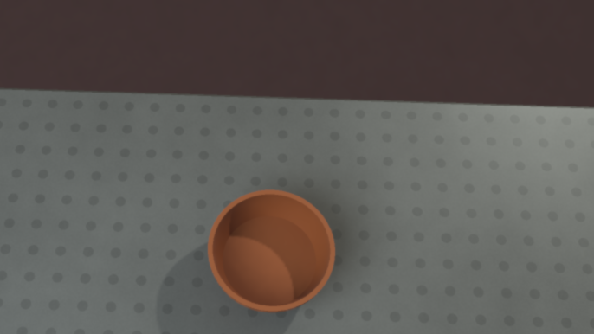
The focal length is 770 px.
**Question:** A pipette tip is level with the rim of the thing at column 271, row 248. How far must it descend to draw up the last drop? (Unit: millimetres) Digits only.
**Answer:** 16

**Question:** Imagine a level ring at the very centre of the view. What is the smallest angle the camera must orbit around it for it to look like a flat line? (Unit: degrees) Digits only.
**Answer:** 65

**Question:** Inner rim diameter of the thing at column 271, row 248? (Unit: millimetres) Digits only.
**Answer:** 50

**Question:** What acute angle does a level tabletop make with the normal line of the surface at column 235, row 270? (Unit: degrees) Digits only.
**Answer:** 90

